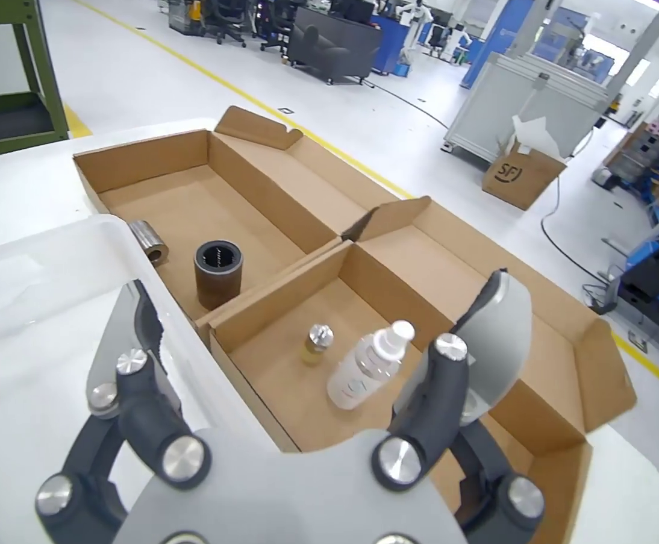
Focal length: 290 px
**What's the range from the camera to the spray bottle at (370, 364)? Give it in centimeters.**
About 23.6 cm.

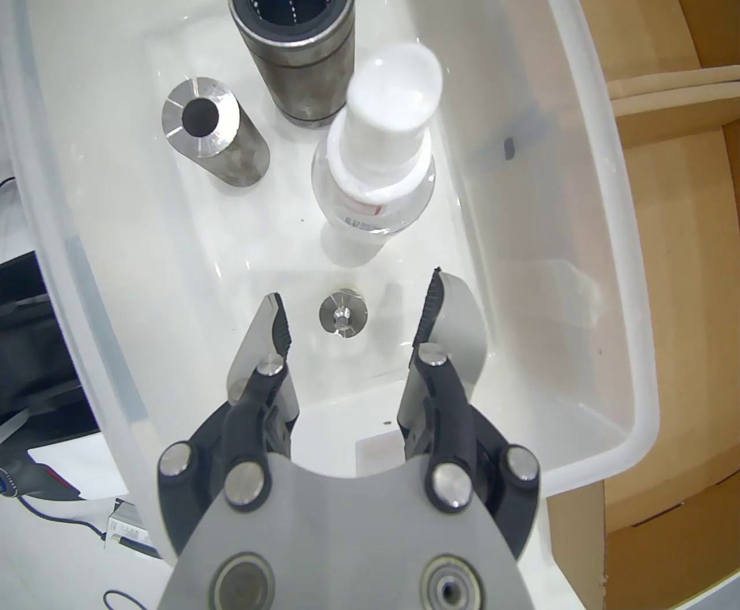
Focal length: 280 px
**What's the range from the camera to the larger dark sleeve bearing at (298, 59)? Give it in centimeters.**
About 11.1 cm.

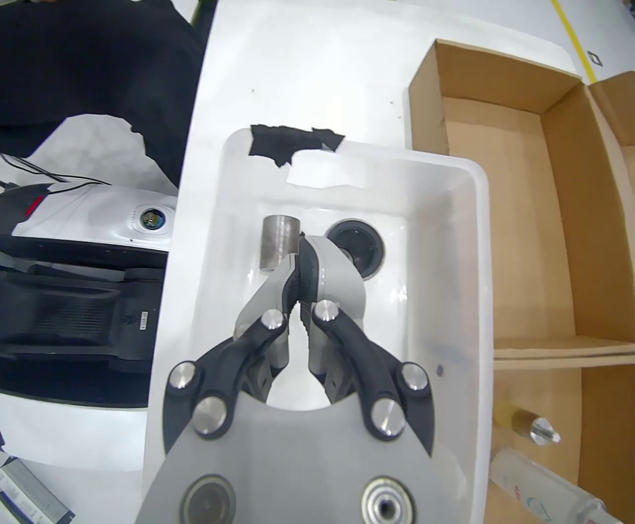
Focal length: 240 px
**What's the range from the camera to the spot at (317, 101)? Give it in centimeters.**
About 29.2 cm.

